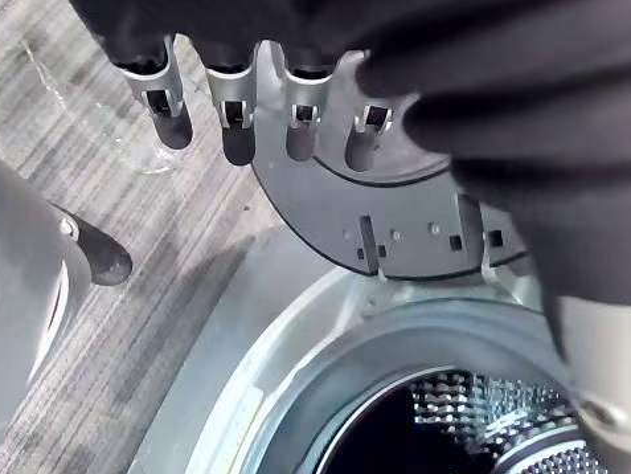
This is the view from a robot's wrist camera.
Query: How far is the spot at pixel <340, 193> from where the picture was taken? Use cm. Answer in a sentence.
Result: Relative to the camera, the spot at pixel <340, 193> sits at a depth of 33.5 centimetres.
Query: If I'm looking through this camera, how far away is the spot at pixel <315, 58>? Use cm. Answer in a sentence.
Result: The camera is separated from the spot at pixel <315, 58> by 13.2 centimetres.
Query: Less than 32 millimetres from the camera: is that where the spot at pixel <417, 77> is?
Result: Nope.
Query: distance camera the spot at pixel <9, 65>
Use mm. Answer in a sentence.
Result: The spot at pixel <9, 65> appears at a camera distance of 523 millimetres.
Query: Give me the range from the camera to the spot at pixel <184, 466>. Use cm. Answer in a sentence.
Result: In camera coordinates, the spot at pixel <184, 466> has a depth of 46.1 centimetres.
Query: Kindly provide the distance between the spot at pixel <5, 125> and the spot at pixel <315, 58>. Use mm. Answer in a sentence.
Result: The 3D distance between the spot at pixel <5, 125> and the spot at pixel <315, 58> comes to 566 millimetres.
